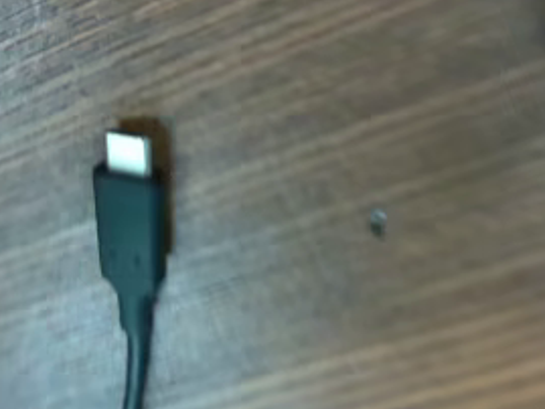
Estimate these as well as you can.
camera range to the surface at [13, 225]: 0.120 m.
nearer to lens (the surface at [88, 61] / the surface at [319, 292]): The surface at [88, 61].
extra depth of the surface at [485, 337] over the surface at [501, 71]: 0.025 m.
